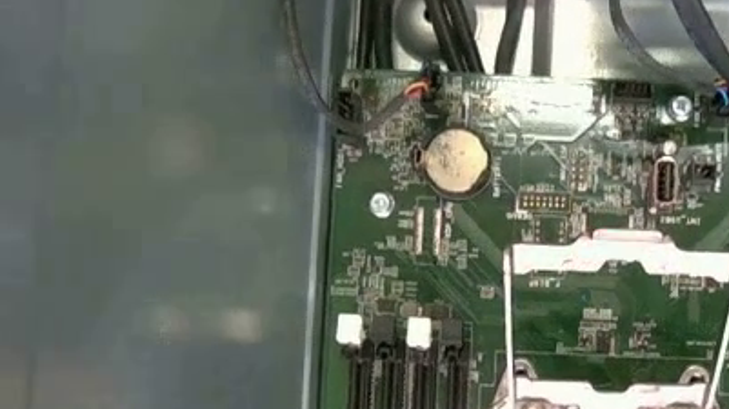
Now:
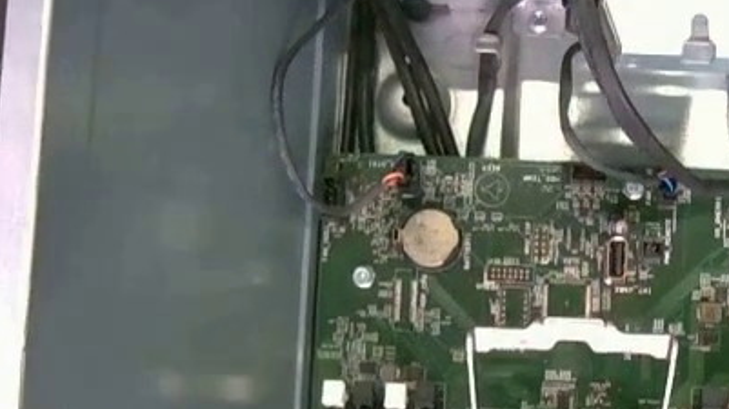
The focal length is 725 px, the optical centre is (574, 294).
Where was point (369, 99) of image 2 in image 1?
[387, 16]
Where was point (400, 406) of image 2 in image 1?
[424, 344]
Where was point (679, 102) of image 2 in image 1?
[726, 19]
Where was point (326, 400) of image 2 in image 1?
[341, 337]
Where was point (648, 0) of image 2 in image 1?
out of view
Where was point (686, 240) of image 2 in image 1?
out of view
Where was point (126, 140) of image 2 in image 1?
out of view
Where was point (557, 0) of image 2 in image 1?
out of view
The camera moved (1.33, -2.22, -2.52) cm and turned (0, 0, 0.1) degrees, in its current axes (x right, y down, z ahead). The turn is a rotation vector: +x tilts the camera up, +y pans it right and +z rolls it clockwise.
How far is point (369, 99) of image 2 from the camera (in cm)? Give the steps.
In image 1: (387, 16)
Lens distortion: small
With the camera's turn undone = (387, 16) rotated by (0, 0, -0.1) degrees = (387, 16)
Parallax in y = 16 - 99 = -83 px
Pixels from centre = 16 - 294 = -278 px
Depth = (focal length · move down - pixels from centre · move ahead) / parallax = (725 · (-2.22) - (-278) · (-2.52)) / (-83) = (-1609.5 - 700.56) / (-83) = -2310.06 / (-83) = 27.8 cm
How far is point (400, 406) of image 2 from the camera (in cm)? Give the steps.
In image 1: (424, 344)
Lens distortion: small
With the camera's turn undone = (424, 344) rotated by (0, 0, -0.1) degrees = (424, 344)
Parallax in y = 344 - 406 = -62 px
Pixels from centre = 344 - 294 = 50 px
Depth = (focal length · move down - pixels from centre · move ahead) / parallax = (725 · (-2.22) - 50 · (-2.52)) / (-62) = (-1609.5 - (-126)) / (-62) = -1483.5 / (-62) = 23.9 cm
